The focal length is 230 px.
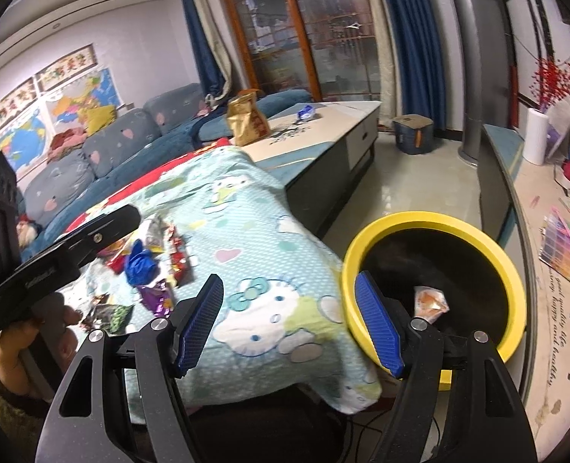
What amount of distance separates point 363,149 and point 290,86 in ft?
5.582

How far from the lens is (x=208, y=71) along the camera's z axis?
218.3 centimetres

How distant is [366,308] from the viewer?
0.100 metres

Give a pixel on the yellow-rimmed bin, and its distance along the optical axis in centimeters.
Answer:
(429, 222), 31.9 centimeters

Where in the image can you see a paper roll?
[534, 136]

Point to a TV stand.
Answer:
(513, 192)

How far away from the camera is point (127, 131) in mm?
2055

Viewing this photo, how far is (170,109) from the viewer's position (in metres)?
2.411

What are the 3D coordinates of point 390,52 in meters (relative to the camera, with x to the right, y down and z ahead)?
(0.825, -1.379, 1.281)

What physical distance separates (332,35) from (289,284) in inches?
99.03

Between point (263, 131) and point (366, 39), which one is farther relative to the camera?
point (366, 39)

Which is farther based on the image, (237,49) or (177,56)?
(177,56)

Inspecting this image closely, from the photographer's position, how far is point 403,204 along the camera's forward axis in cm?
113.8

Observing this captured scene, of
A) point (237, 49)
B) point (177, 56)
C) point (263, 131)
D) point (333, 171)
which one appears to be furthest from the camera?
point (177, 56)

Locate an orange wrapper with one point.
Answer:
[429, 302]

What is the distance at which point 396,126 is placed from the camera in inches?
58.65

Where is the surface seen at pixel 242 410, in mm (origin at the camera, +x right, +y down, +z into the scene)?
(-48, 201, 201)

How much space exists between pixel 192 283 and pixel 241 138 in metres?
0.984

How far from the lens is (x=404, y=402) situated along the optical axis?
43 millimetres

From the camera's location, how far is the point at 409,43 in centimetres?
113.0

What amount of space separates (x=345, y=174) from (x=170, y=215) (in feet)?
2.985
